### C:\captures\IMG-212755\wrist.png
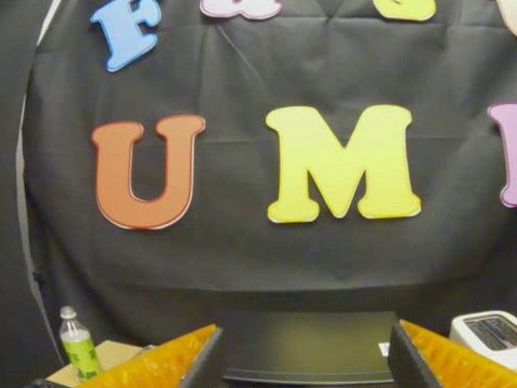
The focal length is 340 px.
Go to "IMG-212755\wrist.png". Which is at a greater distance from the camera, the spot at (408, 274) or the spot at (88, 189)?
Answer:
the spot at (88, 189)
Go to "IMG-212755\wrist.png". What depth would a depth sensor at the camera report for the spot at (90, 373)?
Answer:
around 49.6 centimetres
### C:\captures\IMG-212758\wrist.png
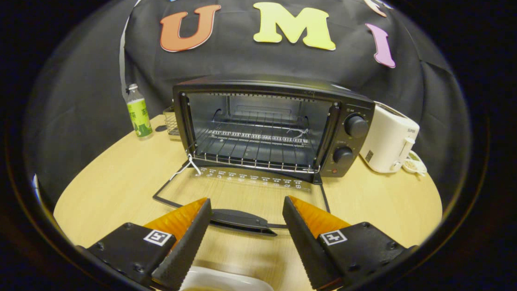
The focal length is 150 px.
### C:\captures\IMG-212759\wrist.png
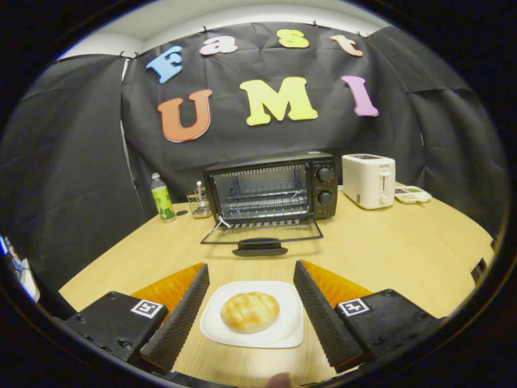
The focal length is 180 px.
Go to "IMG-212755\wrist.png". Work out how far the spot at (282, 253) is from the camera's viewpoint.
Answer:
around 72.9 centimetres
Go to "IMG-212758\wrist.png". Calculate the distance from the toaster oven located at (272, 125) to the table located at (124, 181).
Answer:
around 42.5 centimetres
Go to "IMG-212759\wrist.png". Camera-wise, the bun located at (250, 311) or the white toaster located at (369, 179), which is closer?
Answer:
the bun
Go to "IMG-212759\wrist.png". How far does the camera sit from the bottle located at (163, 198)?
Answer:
around 57.5 centimetres
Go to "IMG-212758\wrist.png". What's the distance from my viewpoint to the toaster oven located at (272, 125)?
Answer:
around 41.0 centimetres
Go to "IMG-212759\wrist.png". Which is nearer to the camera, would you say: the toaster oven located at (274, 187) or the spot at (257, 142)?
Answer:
the toaster oven located at (274, 187)
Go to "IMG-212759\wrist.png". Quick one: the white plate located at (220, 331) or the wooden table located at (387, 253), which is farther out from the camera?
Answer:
the wooden table
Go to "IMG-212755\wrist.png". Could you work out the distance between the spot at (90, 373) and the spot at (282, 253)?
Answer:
around 50.7 centimetres
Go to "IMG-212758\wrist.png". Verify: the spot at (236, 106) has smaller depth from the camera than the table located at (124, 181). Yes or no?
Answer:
no
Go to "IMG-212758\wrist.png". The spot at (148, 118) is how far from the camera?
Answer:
around 39.2 centimetres
